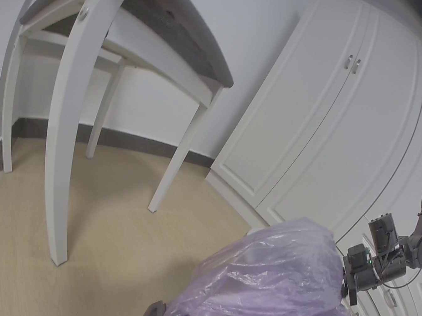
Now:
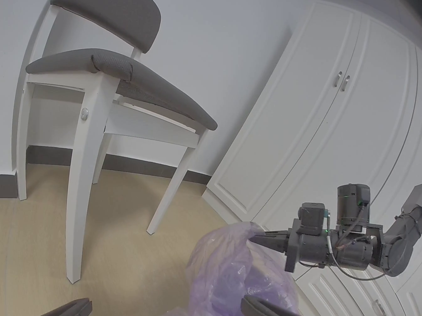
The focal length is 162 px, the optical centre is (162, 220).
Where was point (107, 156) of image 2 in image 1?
[103, 129]
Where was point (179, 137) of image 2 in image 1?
[193, 86]
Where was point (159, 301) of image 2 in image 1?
[164, 288]
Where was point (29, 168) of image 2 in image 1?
[18, 142]
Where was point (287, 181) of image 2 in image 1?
[298, 161]
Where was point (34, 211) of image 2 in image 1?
[19, 184]
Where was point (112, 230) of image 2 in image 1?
[108, 206]
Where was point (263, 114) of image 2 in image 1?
[272, 93]
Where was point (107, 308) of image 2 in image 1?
[100, 297]
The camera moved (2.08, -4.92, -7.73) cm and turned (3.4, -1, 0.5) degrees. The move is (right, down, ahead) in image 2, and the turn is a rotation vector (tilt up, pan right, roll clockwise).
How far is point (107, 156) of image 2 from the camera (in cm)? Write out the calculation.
Same point in image 1: (103, 129)
Lens distortion: too large to triangulate
Estimated depth ~ 82.5 cm
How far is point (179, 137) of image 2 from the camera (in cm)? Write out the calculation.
Same point in image 1: (193, 86)
Lens distortion: too large to triangulate
Estimated depth ~ 33.0 cm
